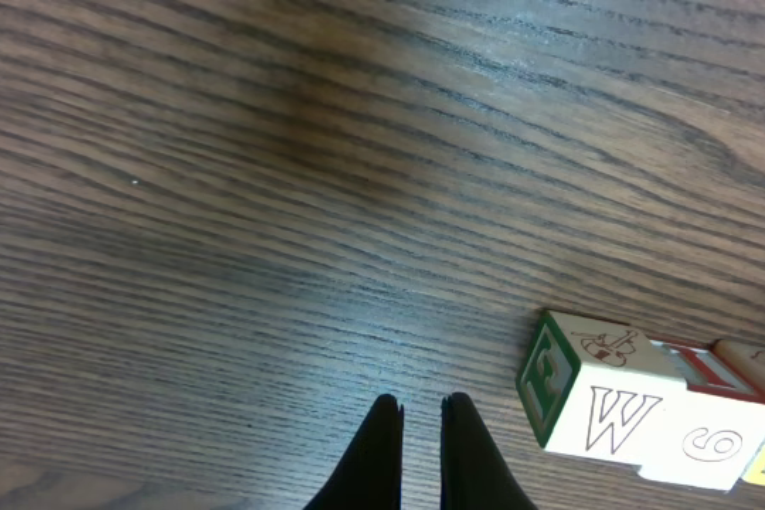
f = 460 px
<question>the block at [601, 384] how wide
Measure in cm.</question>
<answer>4cm</answer>
